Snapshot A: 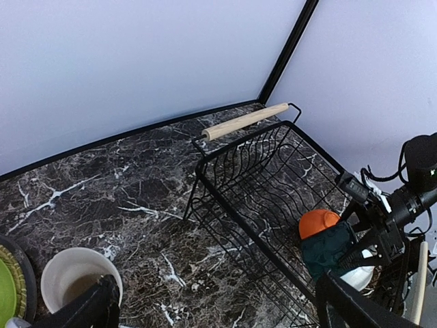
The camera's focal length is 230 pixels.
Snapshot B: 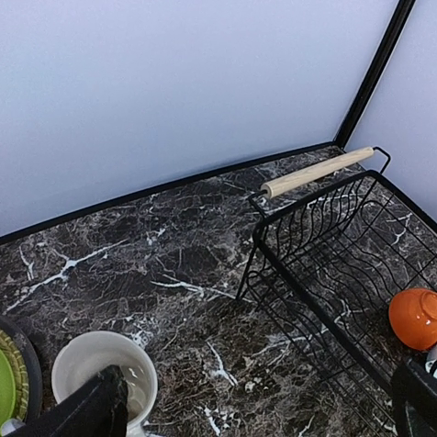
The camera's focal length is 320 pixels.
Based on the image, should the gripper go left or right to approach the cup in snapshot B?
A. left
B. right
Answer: A. left
